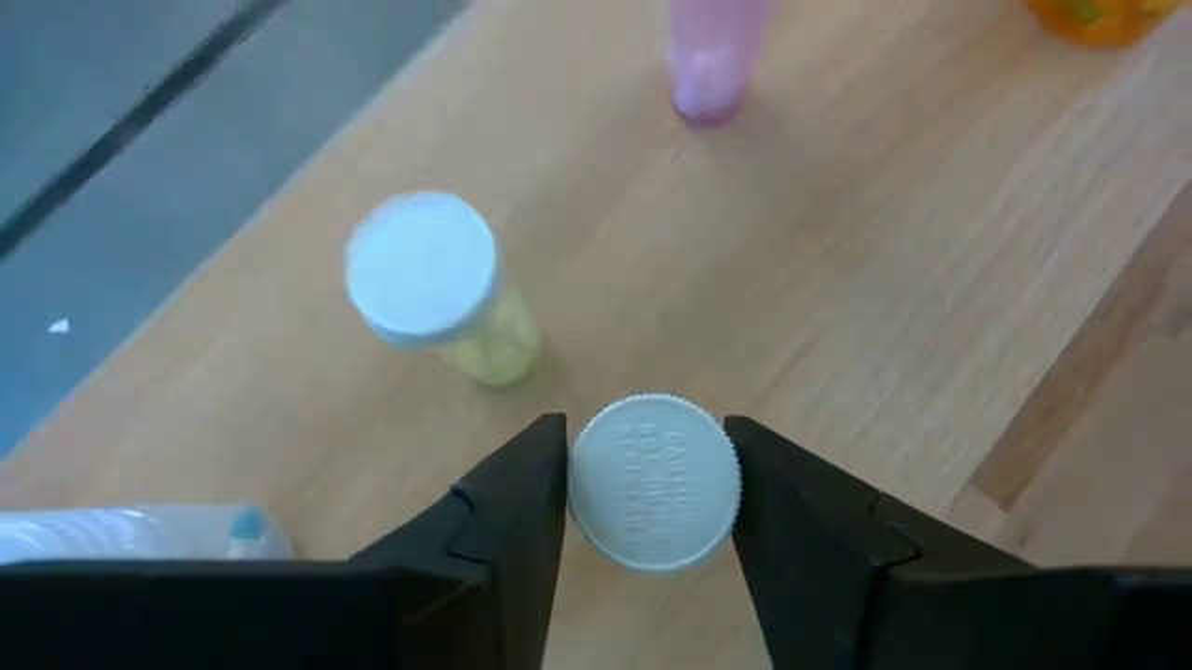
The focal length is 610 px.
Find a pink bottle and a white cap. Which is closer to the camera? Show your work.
Pink bottle: pixel (714, 54), depth ≈ 14.9 cm
White cap: pixel (656, 468), depth ≈ 8.9 cm
Compare the depths: 8.9 < 14.9
Answer: white cap
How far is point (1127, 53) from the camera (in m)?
0.163
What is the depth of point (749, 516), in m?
0.091
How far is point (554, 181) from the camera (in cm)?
17.0
